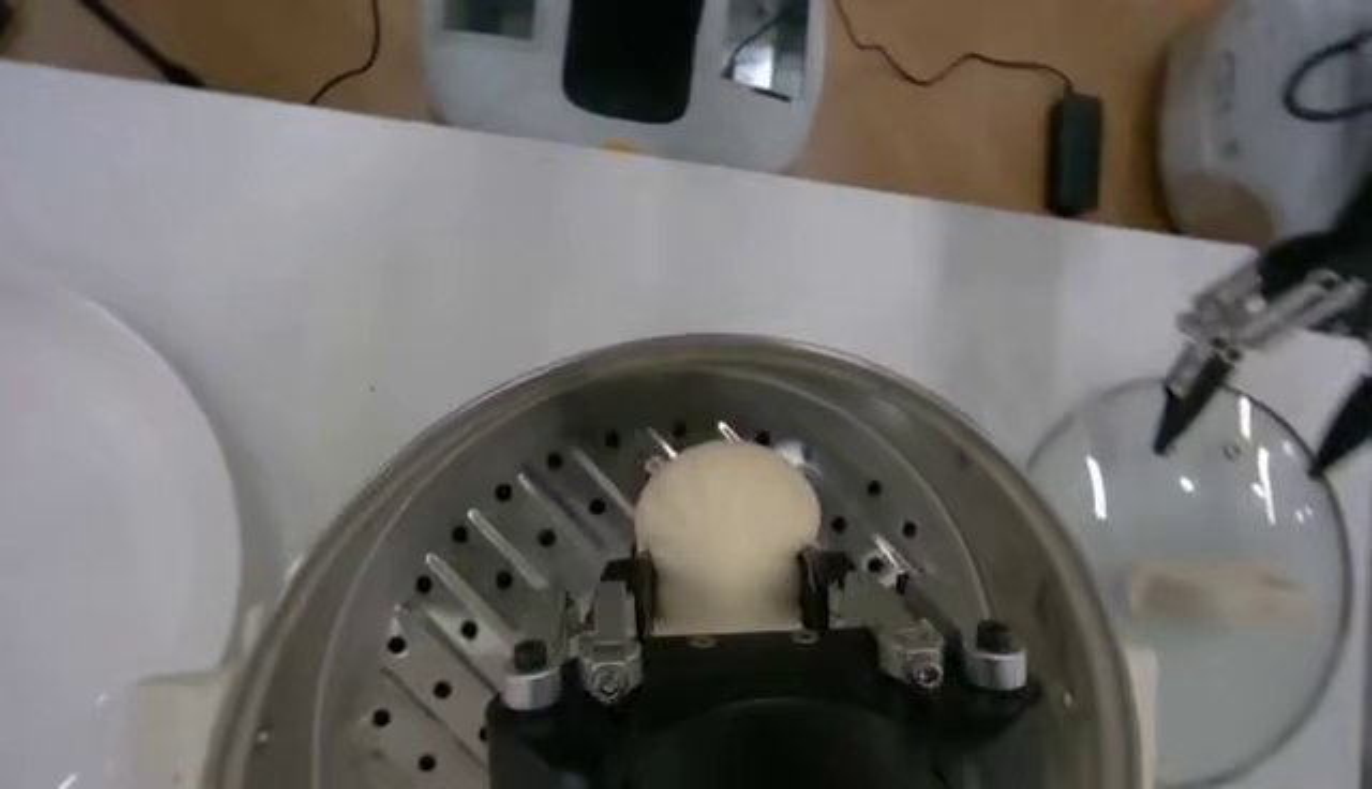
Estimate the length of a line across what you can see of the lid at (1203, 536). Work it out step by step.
Physical size: about 27.1 cm
Opposite edges: (1139, 383), (1288, 736)
Size in the image = sqrt((1288 - 1139)^2 + (736 - 383)^2) = 383 px
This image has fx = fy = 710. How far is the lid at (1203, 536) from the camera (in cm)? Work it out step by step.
Depth = focal length * physical size / size in the image = 710 * 27.1 / 383 = 50.2 cm
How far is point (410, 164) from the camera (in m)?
0.400
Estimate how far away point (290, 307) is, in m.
0.391
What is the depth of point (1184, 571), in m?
0.474
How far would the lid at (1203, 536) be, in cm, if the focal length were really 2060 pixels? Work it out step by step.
Depth = focal length * physical size / size in the image = 2060 * 27.1 / 383 = 145.8 cm
